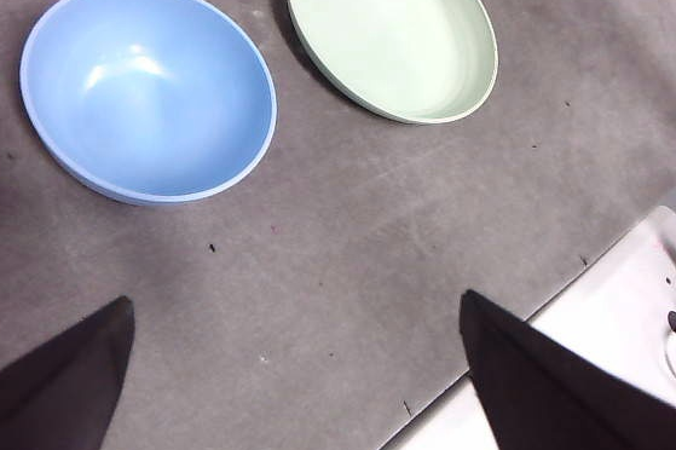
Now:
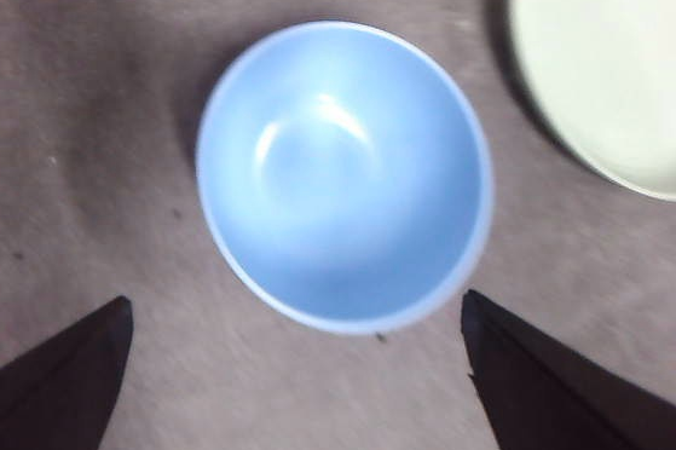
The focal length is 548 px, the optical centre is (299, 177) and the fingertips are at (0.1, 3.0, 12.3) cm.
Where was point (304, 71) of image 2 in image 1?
[114, 25]
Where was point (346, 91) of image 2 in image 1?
[153, 42]
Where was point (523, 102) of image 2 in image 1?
[311, 67]
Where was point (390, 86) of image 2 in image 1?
[190, 36]
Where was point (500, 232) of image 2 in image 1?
[305, 162]
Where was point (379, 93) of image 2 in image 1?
[182, 43]
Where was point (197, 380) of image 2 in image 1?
[37, 293]
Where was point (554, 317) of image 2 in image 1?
[357, 223]
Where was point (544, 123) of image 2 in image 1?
[328, 79]
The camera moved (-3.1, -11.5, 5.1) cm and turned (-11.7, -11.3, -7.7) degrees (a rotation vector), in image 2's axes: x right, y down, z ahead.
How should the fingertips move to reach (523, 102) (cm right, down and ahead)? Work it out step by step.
In image 1: (311, 67)
Lens distortion: small
Corrected for the turn = (311, 67) rotated by (11.7, 11.3, 7.7) degrees = (450, -51)
Disparity in y = -51 − 102 = -153 px
Pixels from centre = -51 − 177 = -228 px
Depth = (focal length × move down − pixels from centre × move ahead) / disparity = (548 × (-11.5) − (-228) × 5.1) / (-153) = (-6302 − (-1162.8)) / (-153) = -5139.2 / (-153) = 33.6 cm
Right of the camera = (x − centre x) × depth / focal length = (523 − 299) × 33.6 / 548 = 13.7 cm
Down from the camera = (y − centre y) × depth / focal length = (102 − 177) × 33.6 / 548 = -4.6 cm
From the fingertips = (right, down, depth) − fingertips = (13.7, -4.6, 33.6) − (0.1, 3.0, 12.3) = (13.6, -7.6, 21.3) cm
Would closing now pinch that exact spot? no
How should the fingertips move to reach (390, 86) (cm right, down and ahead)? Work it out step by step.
In image 1: (190, 36)
Lens distortion: small
Corrected for the turn = (190, 36) rotated by (11.7, 11.3, 7.7) degrees = (324, -95)
Disparity in y = -95 − 86 = -181 px
Pixels from centre = -95 − 177 = -272 px
Depth = (focal length × move down − pixels from centre × move ahead) / disparity = (548 × (-11.5) − (-272) × 5.1) / (-181) = (-6302 − (-1387.2)) / (-181) = -4914.8 / (-181) = 27.2 cm
Right of the camera = (x − centre x) × depth / focal length = (390 − 299) × 27.2 / 548 = 4.5 cm
Down from the camera = (y − centre y) × depth / focal length = (86 − 177) × 27.2 / 548 = -4.5 cm
From the fingertips = (right, down, depth) − fingertips = (4.5, -4.5, 27.2) − (0.1, 3.0, 12.3) = (4.4, -7.5, 14.9) cm
Would closing now pinch that exact spot? no
